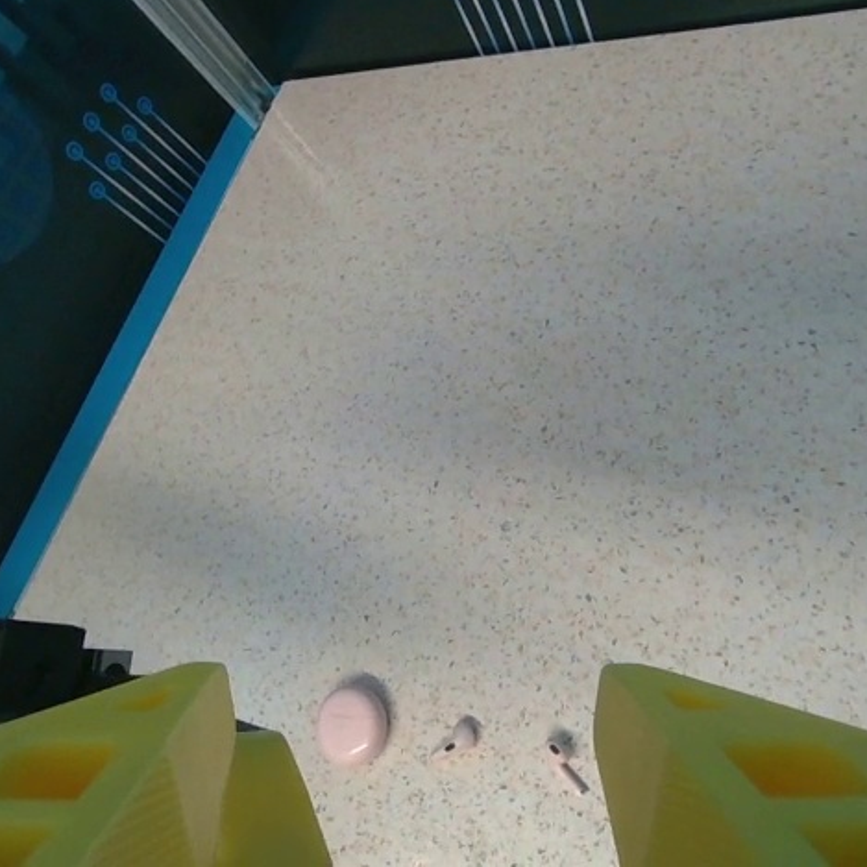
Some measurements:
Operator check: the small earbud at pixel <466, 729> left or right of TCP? right
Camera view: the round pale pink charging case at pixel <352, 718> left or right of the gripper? left
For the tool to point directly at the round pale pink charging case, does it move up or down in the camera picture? down
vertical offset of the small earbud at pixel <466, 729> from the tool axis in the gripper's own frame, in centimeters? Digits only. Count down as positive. +27.7
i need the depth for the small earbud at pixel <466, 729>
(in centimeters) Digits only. 42.9
